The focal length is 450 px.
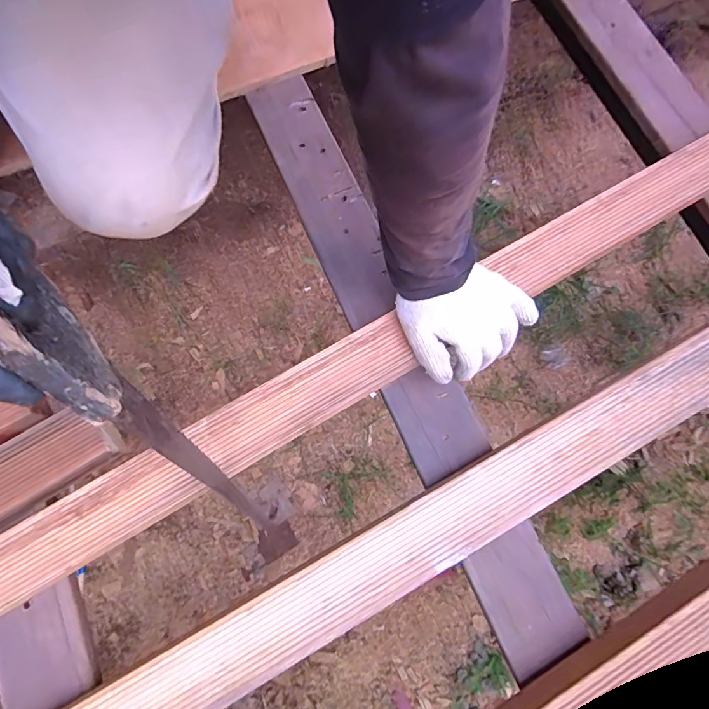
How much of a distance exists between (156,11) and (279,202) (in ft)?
4.13

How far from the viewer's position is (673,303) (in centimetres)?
147.0

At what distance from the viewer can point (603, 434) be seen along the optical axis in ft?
1.60

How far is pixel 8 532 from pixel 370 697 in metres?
1.06

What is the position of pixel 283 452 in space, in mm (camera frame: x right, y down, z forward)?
(-205, 284, 1306)

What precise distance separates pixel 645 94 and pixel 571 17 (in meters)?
0.17

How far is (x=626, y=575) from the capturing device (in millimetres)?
1240

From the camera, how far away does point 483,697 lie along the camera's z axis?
1171 millimetres

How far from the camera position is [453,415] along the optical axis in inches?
21.03

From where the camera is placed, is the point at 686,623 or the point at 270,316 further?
the point at 270,316

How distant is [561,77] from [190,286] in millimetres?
1536

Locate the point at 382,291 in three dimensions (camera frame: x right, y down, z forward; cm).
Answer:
(3.5, -8.0, 57.9)

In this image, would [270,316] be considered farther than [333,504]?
Yes

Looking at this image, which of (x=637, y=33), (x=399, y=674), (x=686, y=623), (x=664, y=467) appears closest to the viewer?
(x=686, y=623)

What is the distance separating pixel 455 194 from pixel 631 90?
0.53m

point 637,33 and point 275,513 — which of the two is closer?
point 637,33

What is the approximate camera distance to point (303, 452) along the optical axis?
1305 mm

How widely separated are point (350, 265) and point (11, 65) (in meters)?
0.37

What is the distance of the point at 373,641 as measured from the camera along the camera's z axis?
1184 mm

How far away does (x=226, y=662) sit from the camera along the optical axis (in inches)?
16.91

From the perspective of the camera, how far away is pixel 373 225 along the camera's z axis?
1.958ft

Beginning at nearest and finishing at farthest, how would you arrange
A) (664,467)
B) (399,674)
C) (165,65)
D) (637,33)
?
(165,65)
(637,33)
(399,674)
(664,467)

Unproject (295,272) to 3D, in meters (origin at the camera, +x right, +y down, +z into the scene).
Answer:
(-0.193, -0.267, 1.469)
